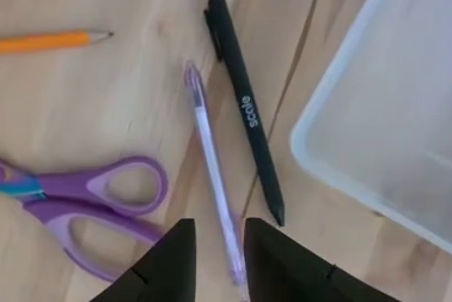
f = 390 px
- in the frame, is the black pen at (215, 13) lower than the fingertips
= no
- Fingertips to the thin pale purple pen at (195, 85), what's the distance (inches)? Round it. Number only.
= 5
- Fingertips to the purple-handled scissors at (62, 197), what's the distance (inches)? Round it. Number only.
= 6
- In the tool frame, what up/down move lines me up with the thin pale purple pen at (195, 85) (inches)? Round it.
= up by 1
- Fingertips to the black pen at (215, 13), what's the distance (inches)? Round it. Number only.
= 6
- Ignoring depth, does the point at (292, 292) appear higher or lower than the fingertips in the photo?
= lower
